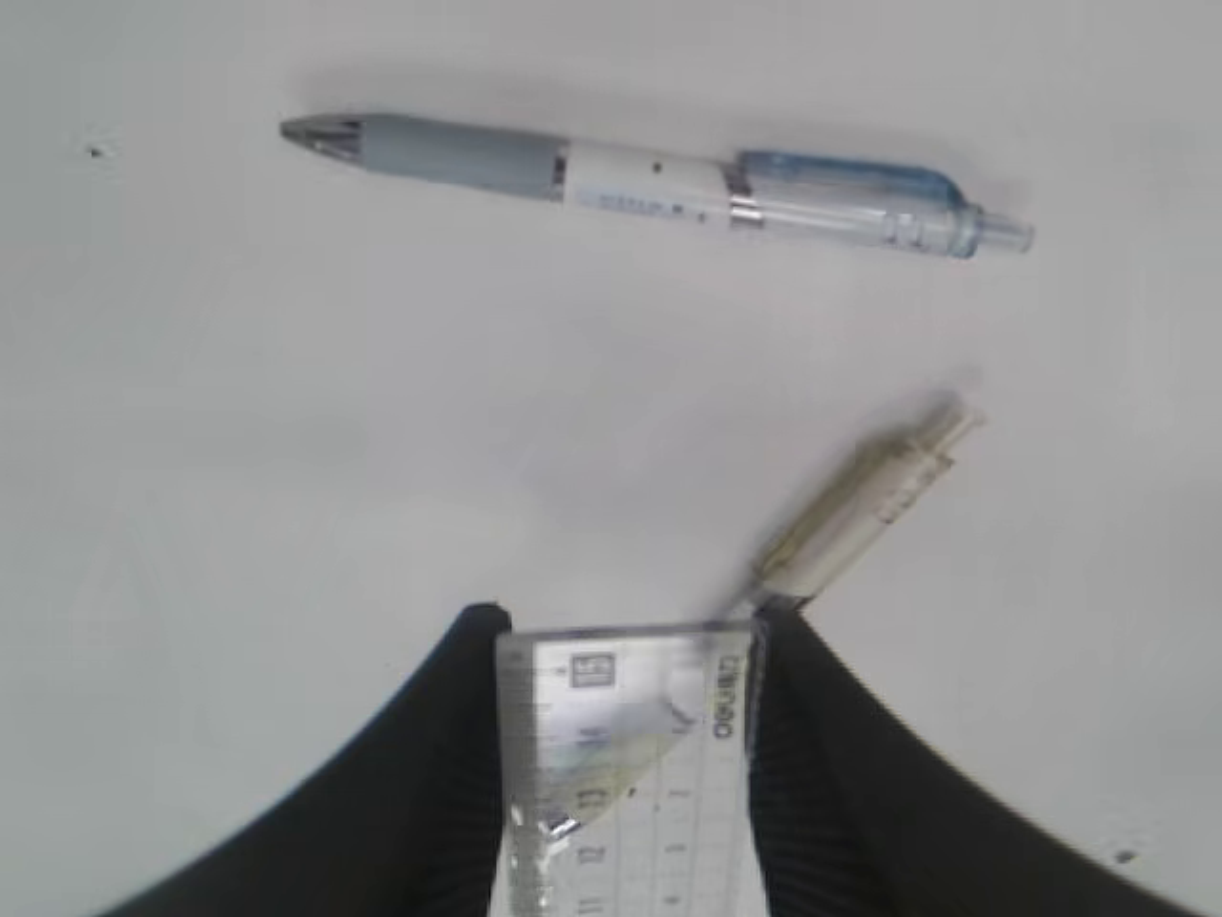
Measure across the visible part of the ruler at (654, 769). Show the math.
Real span ~ 2.9 cm
Edge pixels: (503, 769), (745, 769)
Apparent span = 745 - 503 = 242 px
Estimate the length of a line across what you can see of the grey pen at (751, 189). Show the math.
Real span ~ 14.9 cm
Edge pixels: (282, 132), (1020, 222)
Apparent span = sqrt((1020 - 282)**2 + (222 - 132)**2) = 743 px
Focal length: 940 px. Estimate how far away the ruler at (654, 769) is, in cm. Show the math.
Distance from the camera = focal length * real span / apparent span = 940 * 2.9 / 242 = 11.3 cm
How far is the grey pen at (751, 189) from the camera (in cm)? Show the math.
Distance from the camera = focal length * real span / apparent span = 940 * 14.9 / 743 = 18.9 cm
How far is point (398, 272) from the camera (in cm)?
19.9
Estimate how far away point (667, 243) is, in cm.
19.6
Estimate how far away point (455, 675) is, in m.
0.098
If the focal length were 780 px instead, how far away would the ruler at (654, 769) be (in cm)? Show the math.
Distance from the camera = focal length * real span / apparent span = 780 * 2.9 / 242 = 9.3 cm
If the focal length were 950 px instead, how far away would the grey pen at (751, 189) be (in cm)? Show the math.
Distance from the camera = focal length * real span / apparent span = 950 * 14.9 / 743 = 19.1 cm
